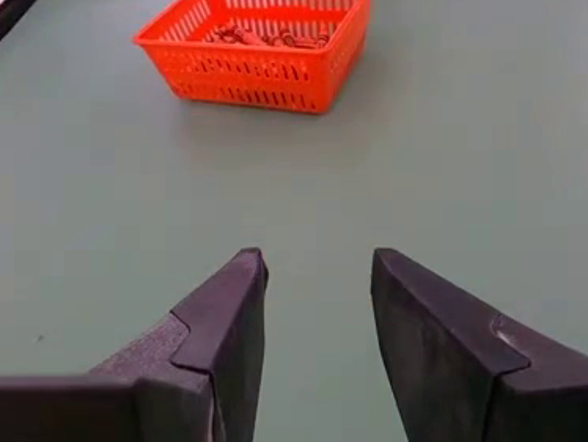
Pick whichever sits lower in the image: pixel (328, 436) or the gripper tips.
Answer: pixel (328, 436)
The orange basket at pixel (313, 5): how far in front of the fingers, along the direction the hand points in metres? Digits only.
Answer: 0.33
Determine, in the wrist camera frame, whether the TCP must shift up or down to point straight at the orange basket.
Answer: up
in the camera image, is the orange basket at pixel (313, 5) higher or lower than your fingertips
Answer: higher
